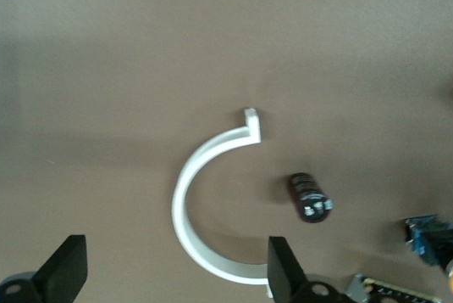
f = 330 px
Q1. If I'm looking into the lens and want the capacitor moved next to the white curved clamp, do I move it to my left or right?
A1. Right.

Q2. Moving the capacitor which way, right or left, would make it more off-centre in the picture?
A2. Right.

